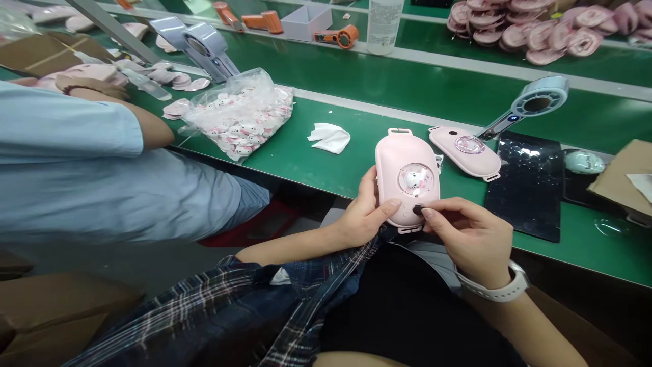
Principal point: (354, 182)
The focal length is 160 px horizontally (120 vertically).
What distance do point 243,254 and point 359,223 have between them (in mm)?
219

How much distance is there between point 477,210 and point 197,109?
24.69 inches

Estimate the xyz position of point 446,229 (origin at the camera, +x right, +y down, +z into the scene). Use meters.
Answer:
(0.102, 0.069, 0.176)

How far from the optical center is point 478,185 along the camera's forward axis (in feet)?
1.078

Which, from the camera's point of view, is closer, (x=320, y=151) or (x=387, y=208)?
(x=387, y=208)

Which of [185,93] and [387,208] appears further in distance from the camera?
[185,93]

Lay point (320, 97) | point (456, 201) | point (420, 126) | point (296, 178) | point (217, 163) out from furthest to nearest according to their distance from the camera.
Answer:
point (217, 163)
point (320, 97)
point (420, 126)
point (296, 178)
point (456, 201)

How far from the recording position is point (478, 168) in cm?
32.1

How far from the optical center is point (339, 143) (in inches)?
14.25

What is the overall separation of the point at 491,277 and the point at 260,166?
0.437m

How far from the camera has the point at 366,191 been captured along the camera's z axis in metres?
0.204

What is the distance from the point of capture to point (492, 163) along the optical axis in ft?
1.077

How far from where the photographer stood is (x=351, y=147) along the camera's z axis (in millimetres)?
367

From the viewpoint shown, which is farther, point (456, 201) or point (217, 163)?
point (217, 163)

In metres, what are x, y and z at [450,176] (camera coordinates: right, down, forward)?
(0.204, -0.015, 0.336)

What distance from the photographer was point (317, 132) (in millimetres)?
376

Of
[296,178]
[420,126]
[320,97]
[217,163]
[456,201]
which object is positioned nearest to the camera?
[456,201]

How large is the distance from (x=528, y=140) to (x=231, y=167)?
0.842 m

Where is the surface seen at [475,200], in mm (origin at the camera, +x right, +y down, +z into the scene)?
(244, 48, 317)

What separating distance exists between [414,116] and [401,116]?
0.032 metres

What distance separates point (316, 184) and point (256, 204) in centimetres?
29.7

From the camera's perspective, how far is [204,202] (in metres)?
0.401

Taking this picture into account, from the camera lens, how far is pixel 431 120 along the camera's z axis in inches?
15.91
